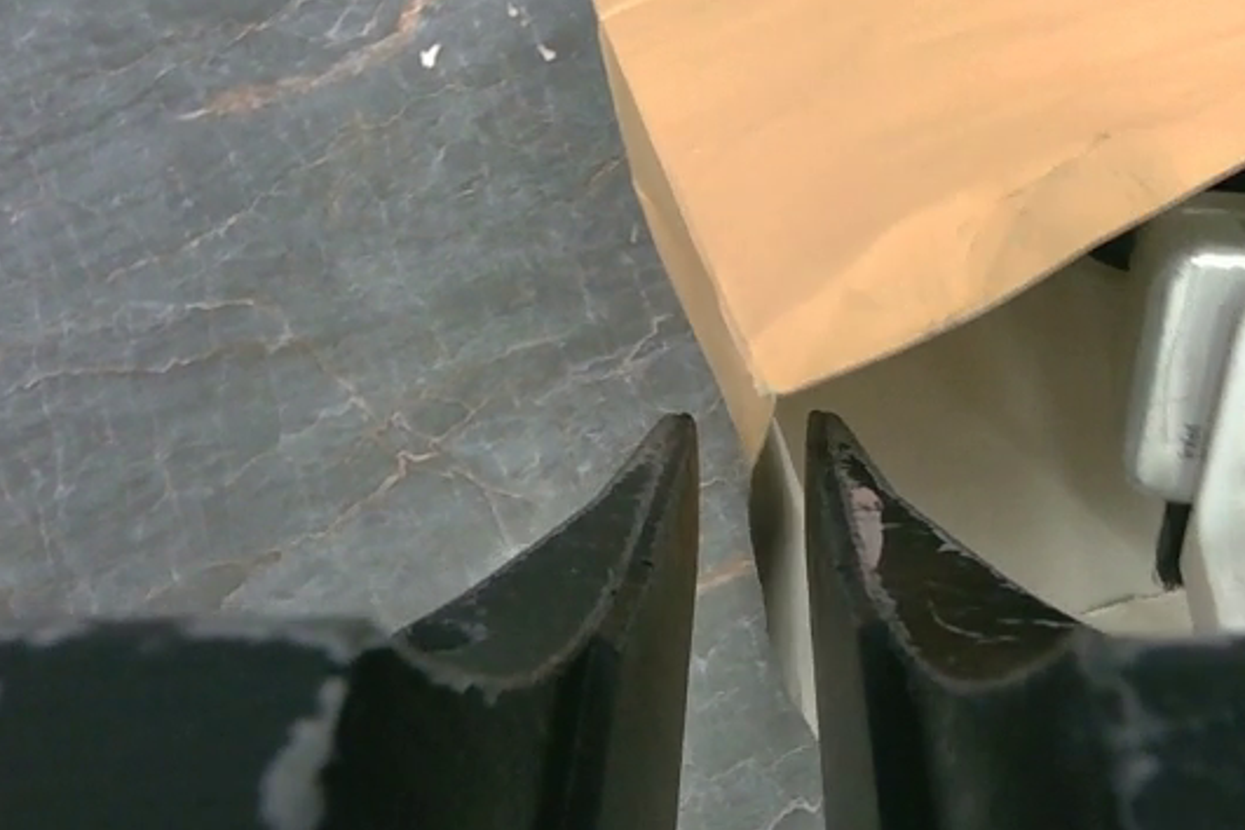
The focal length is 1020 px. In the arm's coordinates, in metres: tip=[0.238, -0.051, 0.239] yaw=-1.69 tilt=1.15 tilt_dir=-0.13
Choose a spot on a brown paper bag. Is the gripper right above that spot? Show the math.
Brown paper bag: pixel (1065, 48)
Where the gripper would land: (734, 523)
Offset right in the picture ~ 0.048 m
Offset up in the picture ~ 0.059 m
Picture right, in the arm's axes = (cos(yaw), sin(yaw)) = (cos(-1.69), sin(-1.69)) = (-0.119, -0.993)
Picture up, in the arm's axes = (-sin(yaw), cos(yaw)) = (0.993, -0.119)
Move = offset right * picture right + offset up * picture up = 0.048 * (-0.119, -0.993) + 0.059 * (0.993, -0.119) = (0.053, -0.055) m
Target = tip + move = (0.238, -0.051) + (0.053, -0.055) = (0.291, -0.106) m
Length of the move = sqrt(0.053**2 + (-0.055)**2) = 0.076 m
Lined up (within 0.02 m)? 0.076 >= 0.02, so no
